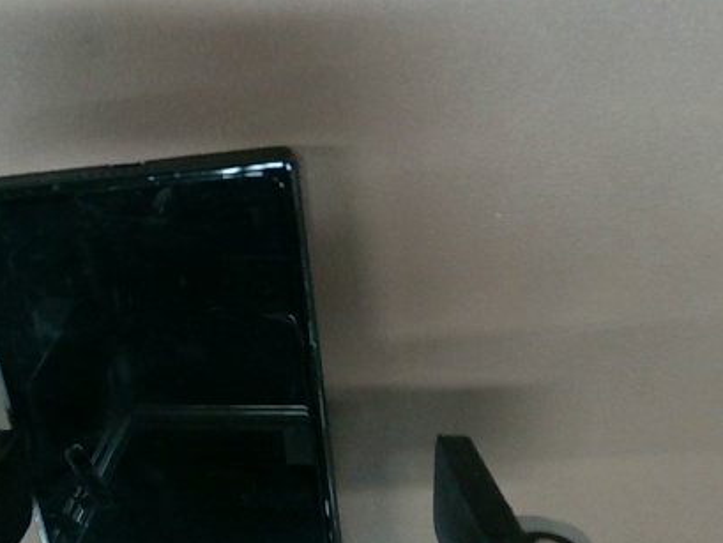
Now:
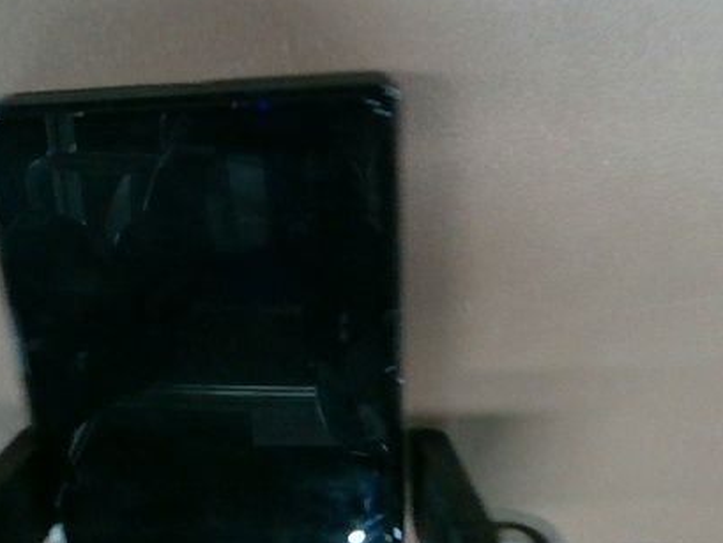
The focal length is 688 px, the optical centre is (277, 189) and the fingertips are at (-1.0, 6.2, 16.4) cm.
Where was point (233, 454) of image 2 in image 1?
[194, 459]
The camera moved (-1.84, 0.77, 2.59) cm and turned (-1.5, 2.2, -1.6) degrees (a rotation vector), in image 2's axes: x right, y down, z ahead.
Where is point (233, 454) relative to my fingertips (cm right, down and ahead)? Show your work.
In image 1: (194, 459)
Lens distortion: small
Without the rotation = (194, 459) rotated by (1.5, -2.2, 1.6) degrees = (161, 437)
Parallax in x = 161 - 233 = -72 px
Pixels from centre = 161 - 277 = -116 px
Depth = (focal length × move right - pixels from centre × move ahead) / parallax = (688 × (-1.84) - (-116) × 2.59) / (-72) = (-1265.92 - (-300.44)) / (-72) = -965.48 / (-72) = 13.4 cm
Right of the camera = (x - centre x) × depth / focal length = (233 - 277) × 13.4 / 688 = -0.9 cm
Down from the camera = (y - centre y) × depth / focal length = (454 - 189) × 13.4 / 688 = 5.2 cm
Offset = (right, down, depth) - fingertips = (-0.9, 5.2, 13.4) - (-1.0, 6.2, 16.4) = (0.1, -1.0, -3.0) cm
Is that point where the fingertips would close? maybe
